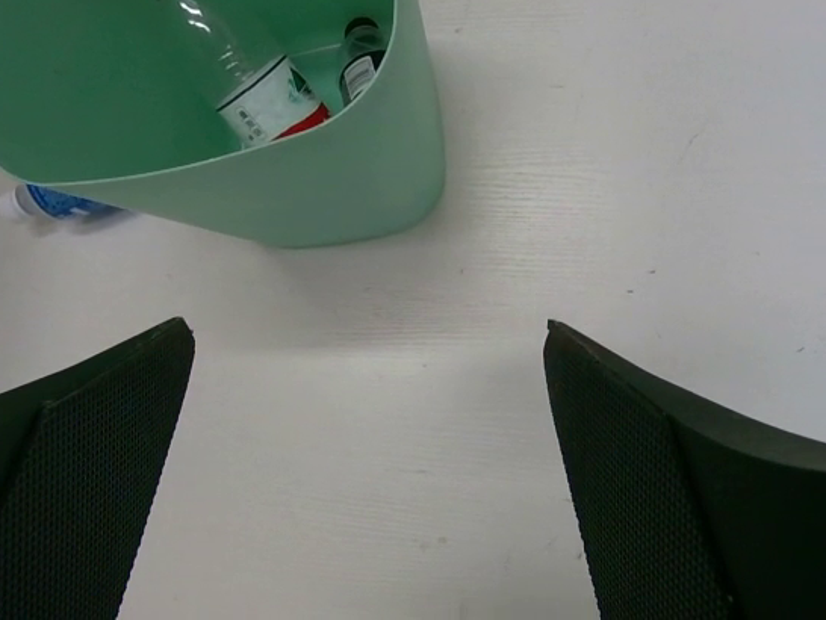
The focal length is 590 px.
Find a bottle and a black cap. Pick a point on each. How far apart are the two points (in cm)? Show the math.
Bottle: pixel (247, 76), depth ≈ 38.5 cm
Black cap: pixel (354, 23), depth ≈ 48.0 cm
Gap across the image ≈ 9.8 cm
Depth gap = 48.0 − 38.5 = 9.5 cm
Straight-line distance = √(gap across the image² + depth gap²) = √(9.8² + 9.5²) = 13.6 cm
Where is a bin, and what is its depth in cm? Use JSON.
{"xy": [90, 109], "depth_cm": 33.3}
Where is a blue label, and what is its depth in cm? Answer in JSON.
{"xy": [59, 210], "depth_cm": 51.0}
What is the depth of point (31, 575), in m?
0.085
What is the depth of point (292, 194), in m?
0.304
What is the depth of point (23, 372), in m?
0.545
